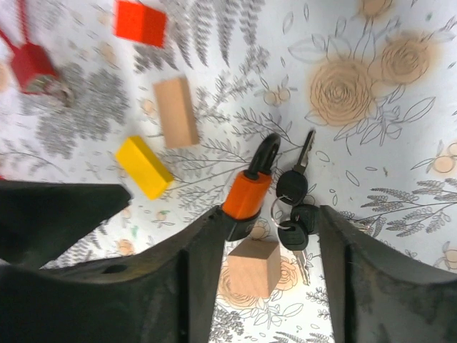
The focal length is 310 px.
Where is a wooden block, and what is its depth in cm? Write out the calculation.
Pixel: (253, 259)
Edge pixels: (253, 240), (253, 296)
Size in pixels = 296 − 240 = 56 px
True size ≈ 4.0 cm
Depth = focal length × true size / size in pixels = 310 × 4.0 / 56 = 22.1 cm
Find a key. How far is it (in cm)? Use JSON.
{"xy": [291, 185], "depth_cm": 21.6}
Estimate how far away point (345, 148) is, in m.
0.206
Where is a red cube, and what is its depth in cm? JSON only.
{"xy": [140, 24], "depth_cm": 21.0}
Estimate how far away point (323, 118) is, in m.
0.207
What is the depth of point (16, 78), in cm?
26.6
